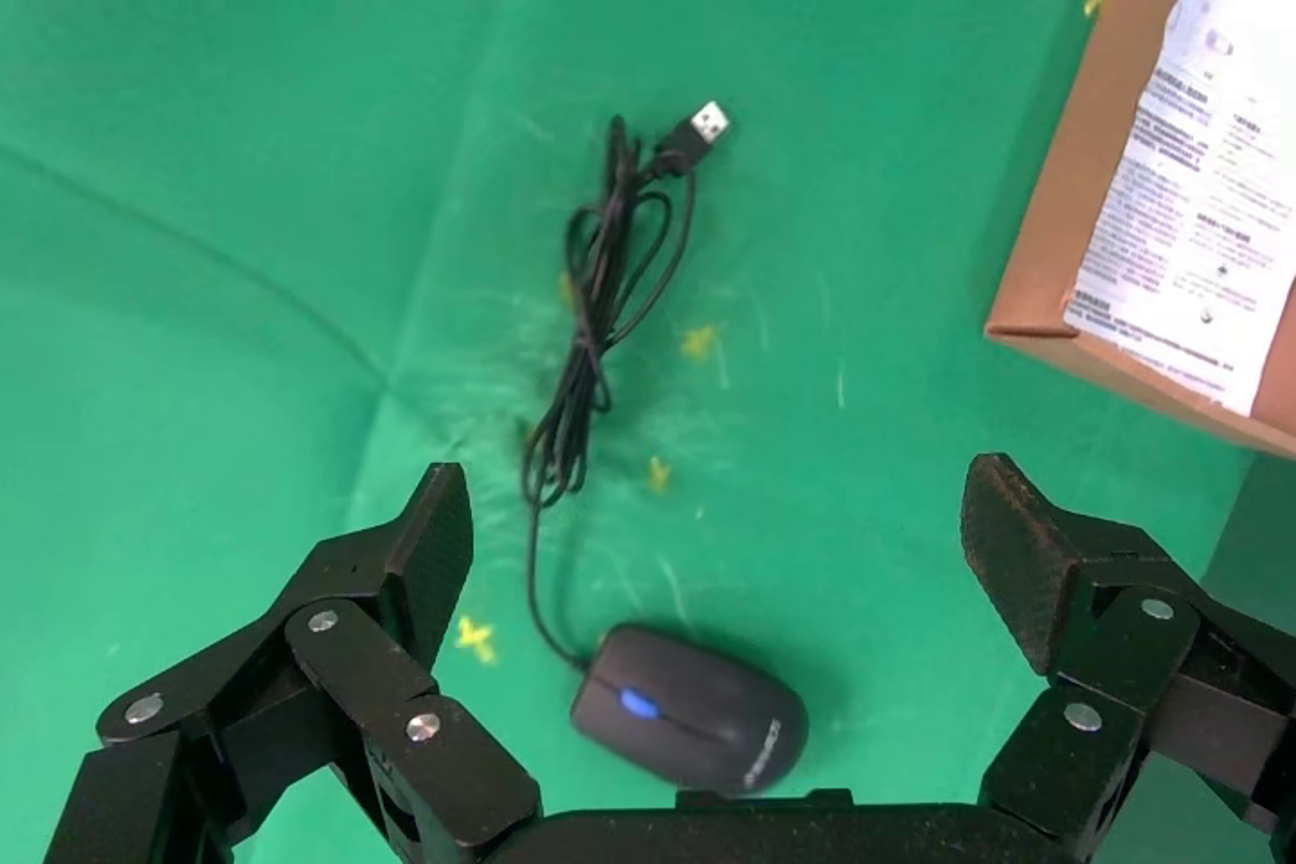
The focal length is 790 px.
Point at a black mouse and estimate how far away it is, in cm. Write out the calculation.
Position in the image: (690, 711)
Endpoints: (587, 674), (796, 758)
Span in pixels = √((796 - 587)² + (758 - 674)²) = 225 px
Real span ≈ 10.1 cm
Distance = focal length × real span / span in pixels = 790 × 10.1 / 225 = 35.5 cm
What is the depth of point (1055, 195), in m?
0.335
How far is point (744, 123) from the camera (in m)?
0.311
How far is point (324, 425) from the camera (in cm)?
29.1
